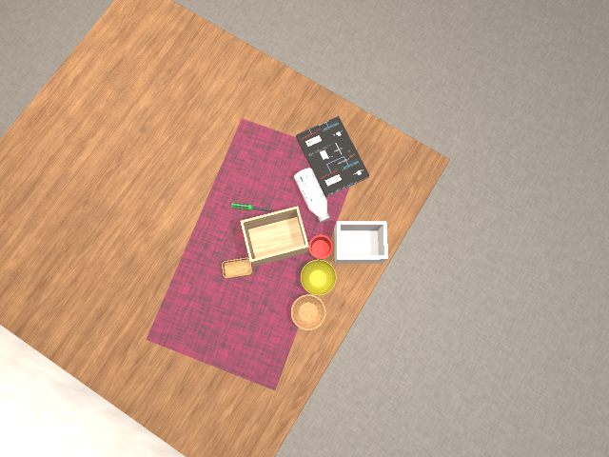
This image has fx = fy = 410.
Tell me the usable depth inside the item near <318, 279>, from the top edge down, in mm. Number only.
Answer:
38
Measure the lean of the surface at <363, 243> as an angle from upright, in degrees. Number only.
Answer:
90
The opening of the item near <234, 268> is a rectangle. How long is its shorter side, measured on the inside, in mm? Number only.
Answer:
41
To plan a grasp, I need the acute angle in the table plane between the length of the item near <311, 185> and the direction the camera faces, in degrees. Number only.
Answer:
24
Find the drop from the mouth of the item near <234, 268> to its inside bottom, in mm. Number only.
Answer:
23
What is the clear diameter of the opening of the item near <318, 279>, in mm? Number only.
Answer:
89
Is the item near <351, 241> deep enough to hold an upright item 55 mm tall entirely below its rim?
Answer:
yep
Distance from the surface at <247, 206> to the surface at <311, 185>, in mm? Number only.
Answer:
183
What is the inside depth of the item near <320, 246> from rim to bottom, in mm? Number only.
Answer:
35
